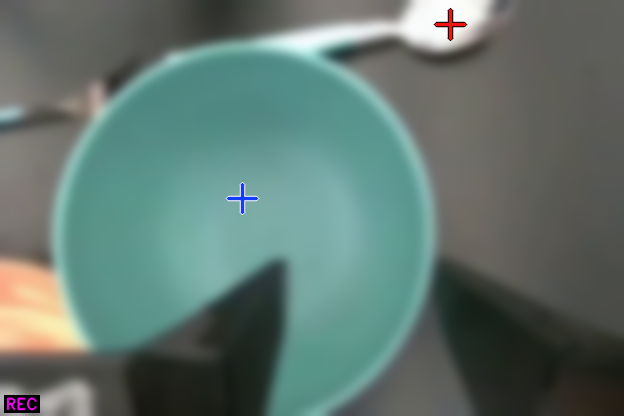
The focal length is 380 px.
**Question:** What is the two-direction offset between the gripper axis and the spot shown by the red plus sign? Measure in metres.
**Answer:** right 0.059 and up 0.080

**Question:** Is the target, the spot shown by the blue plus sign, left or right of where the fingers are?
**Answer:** left

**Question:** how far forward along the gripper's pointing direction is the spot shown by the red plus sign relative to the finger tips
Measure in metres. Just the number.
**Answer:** 0.134

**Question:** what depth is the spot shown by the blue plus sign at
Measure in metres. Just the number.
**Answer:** 0.209

